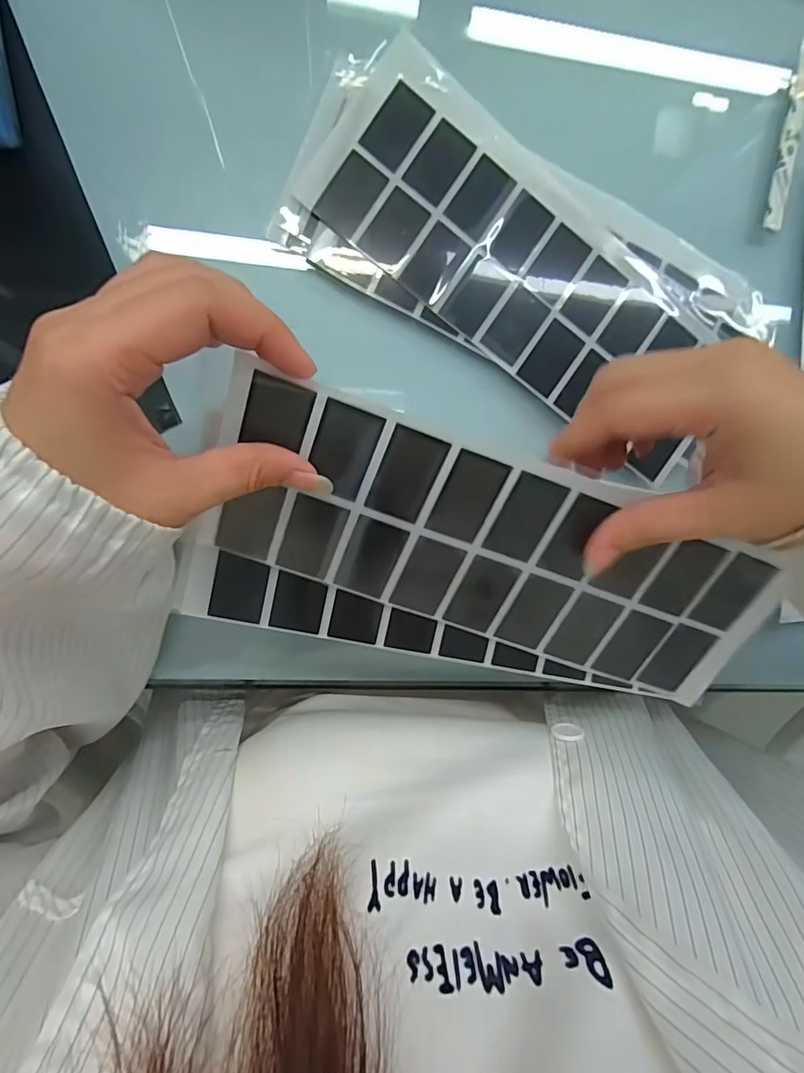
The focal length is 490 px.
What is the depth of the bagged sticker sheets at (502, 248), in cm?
28.4
